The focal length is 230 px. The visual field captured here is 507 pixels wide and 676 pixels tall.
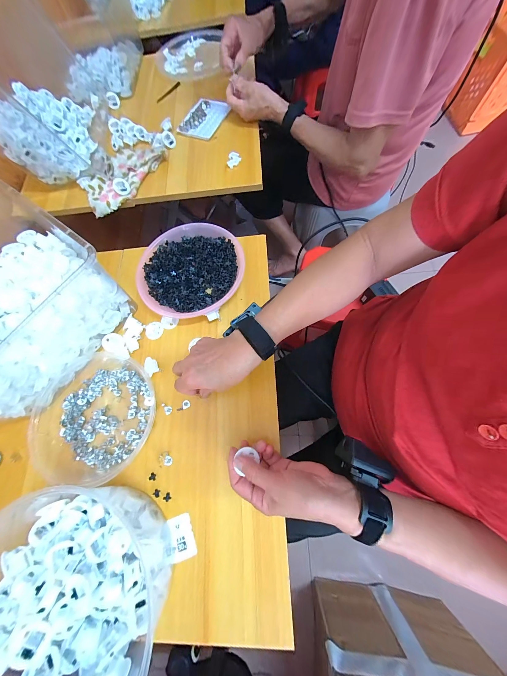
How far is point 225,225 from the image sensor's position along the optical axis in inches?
43.03

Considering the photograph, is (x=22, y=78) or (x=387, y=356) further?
(x=22, y=78)

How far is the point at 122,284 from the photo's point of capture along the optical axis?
480 mm

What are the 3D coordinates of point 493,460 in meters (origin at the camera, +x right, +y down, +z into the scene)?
(0.203, 0.104, 0.194)

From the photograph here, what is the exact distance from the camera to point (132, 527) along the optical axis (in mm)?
293

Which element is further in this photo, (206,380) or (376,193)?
(376,193)

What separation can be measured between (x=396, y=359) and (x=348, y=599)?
0.73 m

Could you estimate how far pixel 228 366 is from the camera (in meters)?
0.28

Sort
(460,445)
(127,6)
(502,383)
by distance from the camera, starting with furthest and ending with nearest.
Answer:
(127,6), (460,445), (502,383)

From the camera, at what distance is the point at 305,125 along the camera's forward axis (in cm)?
50.9

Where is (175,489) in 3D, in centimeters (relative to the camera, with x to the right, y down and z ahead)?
(-11.2, 21.9, 33.1)

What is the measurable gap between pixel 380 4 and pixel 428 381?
51.0 centimetres

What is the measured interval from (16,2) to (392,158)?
844 mm

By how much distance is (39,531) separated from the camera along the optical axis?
0.29 meters

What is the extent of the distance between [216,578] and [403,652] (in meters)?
0.51

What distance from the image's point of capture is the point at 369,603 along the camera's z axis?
1.917ft

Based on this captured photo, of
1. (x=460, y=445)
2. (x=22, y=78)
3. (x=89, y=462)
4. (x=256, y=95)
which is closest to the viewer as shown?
(x=460, y=445)

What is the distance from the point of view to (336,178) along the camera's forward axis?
1.910ft

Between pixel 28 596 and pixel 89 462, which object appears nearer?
pixel 28 596

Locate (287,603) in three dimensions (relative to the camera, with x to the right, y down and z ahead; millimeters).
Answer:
(41, 326, 282)

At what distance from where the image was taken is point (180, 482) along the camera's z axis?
1.098ft

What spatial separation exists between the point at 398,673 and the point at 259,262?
81.4cm

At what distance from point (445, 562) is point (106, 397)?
479mm
